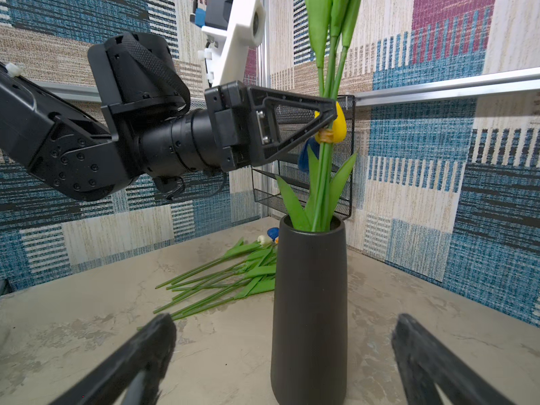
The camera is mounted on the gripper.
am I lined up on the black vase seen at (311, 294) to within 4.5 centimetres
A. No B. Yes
A. No
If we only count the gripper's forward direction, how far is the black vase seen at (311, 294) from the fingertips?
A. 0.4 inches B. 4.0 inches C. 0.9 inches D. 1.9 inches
B. 4.0 inches
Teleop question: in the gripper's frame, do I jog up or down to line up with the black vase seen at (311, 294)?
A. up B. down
B. down
